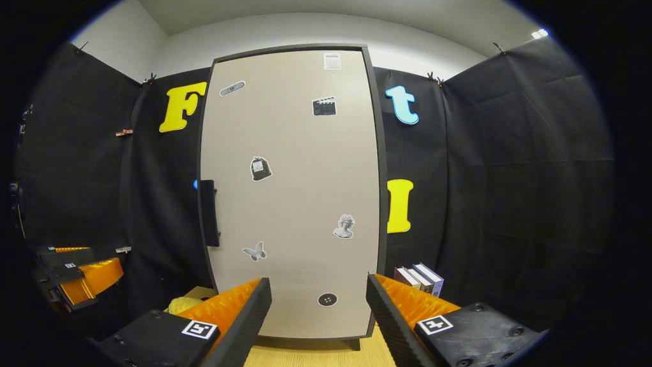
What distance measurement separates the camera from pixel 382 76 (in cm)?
102.7

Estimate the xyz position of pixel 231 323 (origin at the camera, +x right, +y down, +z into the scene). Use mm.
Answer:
(-47, 82, 73)

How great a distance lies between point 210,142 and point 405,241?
40.08 inches

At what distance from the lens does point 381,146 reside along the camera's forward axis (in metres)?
0.366

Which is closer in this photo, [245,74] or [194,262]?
[245,74]

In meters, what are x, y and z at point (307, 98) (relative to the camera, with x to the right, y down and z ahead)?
(-0.036, -0.194, 0.376)

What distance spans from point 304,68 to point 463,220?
1.071 metres

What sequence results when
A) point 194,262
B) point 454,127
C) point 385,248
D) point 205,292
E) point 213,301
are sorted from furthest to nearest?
point 454,127 → point 194,262 → point 205,292 → point 385,248 → point 213,301

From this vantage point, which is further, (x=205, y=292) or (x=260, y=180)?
(x=205, y=292)

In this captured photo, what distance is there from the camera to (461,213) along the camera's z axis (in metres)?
0.922

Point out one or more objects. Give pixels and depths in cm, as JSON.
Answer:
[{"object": "shut cabinet door", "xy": [292, 195], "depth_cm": 37.4}]

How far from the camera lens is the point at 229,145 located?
1.242 ft

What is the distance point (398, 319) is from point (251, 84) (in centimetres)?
48.9

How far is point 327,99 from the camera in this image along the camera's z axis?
0.374 meters

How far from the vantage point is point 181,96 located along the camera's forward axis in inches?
30.49

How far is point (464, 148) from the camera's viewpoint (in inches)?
36.35

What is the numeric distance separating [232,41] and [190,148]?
0.840 metres

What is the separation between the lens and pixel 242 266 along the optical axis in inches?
14.66
